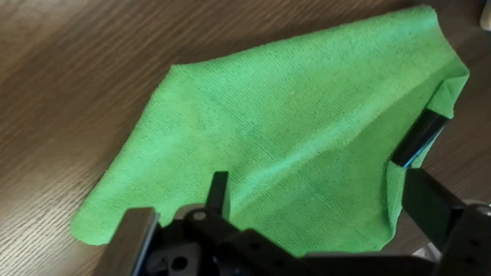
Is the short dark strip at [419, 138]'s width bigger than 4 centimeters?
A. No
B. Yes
A. No
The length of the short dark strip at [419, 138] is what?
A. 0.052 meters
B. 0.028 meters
A. 0.052 meters
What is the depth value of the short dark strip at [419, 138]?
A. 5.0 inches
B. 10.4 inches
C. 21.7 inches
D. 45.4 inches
B. 10.4 inches
